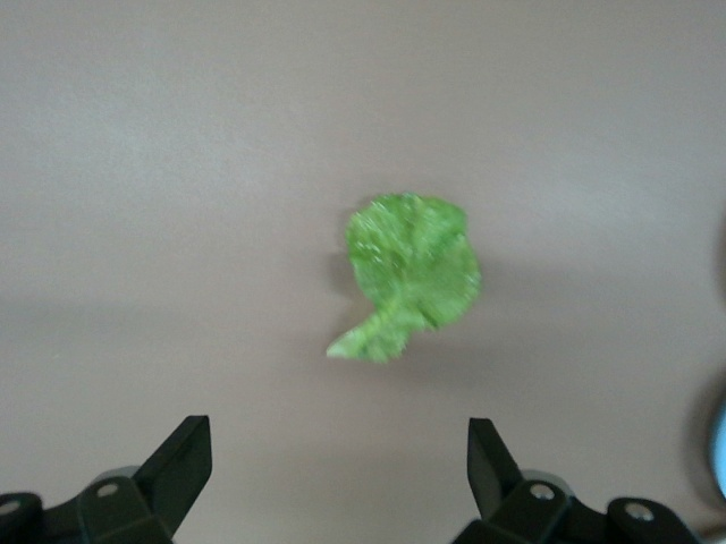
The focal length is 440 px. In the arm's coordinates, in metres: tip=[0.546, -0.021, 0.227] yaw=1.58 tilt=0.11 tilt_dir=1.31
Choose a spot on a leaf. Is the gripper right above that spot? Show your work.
Leaf: at (412, 257)
Spot straight below the gripper: (328, 317)
Offset right in the image ≈ 0.074 m
Offset up in the image ≈ 0.052 m
Image right, in the arm's axes = (cos(yaw), sin(yaw)) = (cos(1.58), sin(1.58)) = (-0.009, 1.000)
Image up, in the arm's axes = (-sin(yaw), cos(yaw)) = (-1.000, -0.009)
Move = offset right × image right + offset up × image up = 0.074 × (-0.009, 1.000) + 0.052 × (-1.000, -0.009) = (-0.053, 0.074) m
New position = tip + move = (0.546, -0.021) + (-0.053, 0.074) = (0.493, 0.053) m
Length of the move = √((-0.053)² + 0.074²) = 0.091 m
Lined up (within 0.02 m)? 0.091 ≥ 0.02, so no
